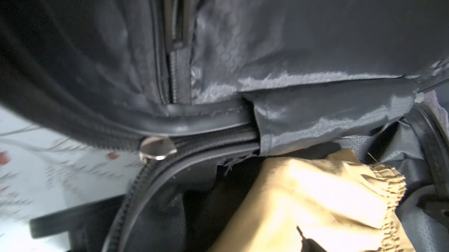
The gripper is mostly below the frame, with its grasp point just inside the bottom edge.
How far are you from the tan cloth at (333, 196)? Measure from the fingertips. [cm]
Around 11.1 cm
